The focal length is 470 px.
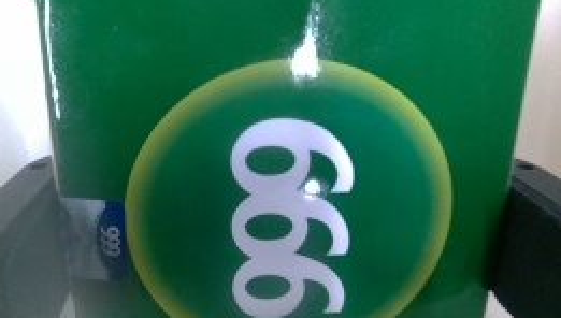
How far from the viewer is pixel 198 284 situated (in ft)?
0.257

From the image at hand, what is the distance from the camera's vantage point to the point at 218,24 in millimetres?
67

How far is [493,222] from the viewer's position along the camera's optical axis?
0.275 feet

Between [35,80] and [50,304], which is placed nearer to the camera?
[50,304]

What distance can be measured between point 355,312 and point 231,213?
28 millimetres

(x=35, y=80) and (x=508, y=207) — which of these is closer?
(x=508, y=207)

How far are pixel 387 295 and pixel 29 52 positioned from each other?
0.150 m

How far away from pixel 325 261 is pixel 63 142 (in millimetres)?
47

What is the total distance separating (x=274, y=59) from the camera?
6.9 cm

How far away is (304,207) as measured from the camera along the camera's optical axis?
76mm

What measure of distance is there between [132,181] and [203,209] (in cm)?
1.2

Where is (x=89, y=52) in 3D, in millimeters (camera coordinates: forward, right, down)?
(67, -29, -16)

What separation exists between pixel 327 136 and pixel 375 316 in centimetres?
3.4

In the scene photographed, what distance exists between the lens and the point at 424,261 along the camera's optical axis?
8.2 centimetres

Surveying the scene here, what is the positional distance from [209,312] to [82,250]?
0.079 ft

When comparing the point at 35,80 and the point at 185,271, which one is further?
the point at 35,80

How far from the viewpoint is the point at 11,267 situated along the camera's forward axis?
0.063 m

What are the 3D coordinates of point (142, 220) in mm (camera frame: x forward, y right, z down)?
(75, -22, 10)

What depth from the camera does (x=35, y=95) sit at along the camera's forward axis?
167mm

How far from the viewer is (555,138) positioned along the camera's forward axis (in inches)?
7.41

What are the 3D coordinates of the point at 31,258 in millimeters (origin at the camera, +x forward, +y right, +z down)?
(69, -39, 16)
